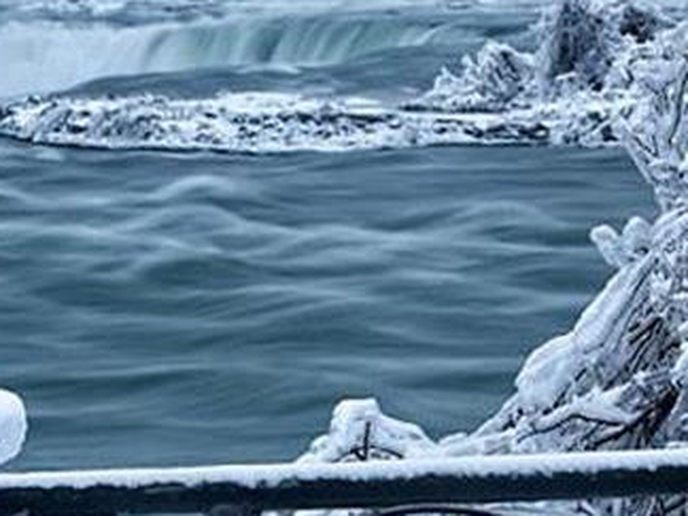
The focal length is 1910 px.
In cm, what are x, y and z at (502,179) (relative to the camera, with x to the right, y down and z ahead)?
(207, -103, 2517)

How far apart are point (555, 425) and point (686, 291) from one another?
433 mm

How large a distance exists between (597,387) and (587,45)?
23593 mm

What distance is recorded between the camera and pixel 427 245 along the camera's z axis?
2409 centimetres

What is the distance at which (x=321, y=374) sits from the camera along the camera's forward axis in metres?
18.4

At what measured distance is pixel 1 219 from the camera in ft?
82.8

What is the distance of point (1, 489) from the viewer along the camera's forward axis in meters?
1.84

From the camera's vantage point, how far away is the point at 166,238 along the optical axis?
24.1 metres

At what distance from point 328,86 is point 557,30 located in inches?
302

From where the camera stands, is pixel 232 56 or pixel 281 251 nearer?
pixel 281 251

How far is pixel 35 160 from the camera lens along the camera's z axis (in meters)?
28.7

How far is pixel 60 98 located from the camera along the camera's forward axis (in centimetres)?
3283

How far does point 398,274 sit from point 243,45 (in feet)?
59.1

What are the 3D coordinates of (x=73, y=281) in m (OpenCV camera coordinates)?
(-3.19, 0.28, 22.41)

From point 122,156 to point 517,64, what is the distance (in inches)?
247

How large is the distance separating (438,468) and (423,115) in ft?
86.7

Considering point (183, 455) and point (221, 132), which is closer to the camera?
point (183, 455)

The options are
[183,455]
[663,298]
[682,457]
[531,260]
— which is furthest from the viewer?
[531,260]

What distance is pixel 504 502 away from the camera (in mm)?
1901

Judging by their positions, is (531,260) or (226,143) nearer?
(531,260)

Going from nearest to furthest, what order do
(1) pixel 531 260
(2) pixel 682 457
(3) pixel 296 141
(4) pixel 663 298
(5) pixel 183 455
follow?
(2) pixel 682 457
(4) pixel 663 298
(5) pixel 183 455
(1) pixel 531 260
(3) pixel 296 141

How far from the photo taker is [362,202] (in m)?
25.1

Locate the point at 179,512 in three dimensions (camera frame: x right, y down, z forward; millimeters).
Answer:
(-164, 254, 1905)
